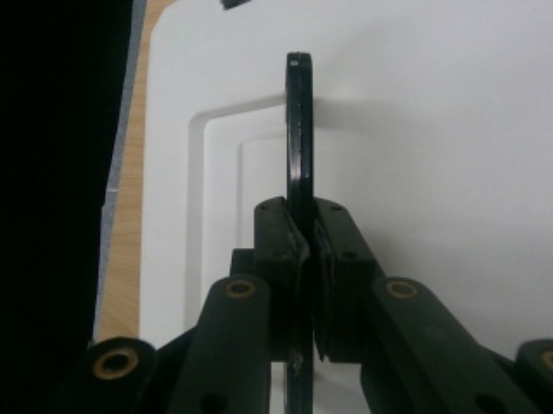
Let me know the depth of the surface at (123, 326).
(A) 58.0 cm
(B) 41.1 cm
B
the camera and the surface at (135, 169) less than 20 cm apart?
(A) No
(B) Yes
A
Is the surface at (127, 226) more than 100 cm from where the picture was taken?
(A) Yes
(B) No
B
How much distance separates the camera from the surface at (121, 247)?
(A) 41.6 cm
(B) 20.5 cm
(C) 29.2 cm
A
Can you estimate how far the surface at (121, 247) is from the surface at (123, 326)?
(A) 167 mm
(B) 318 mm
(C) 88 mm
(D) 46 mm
C
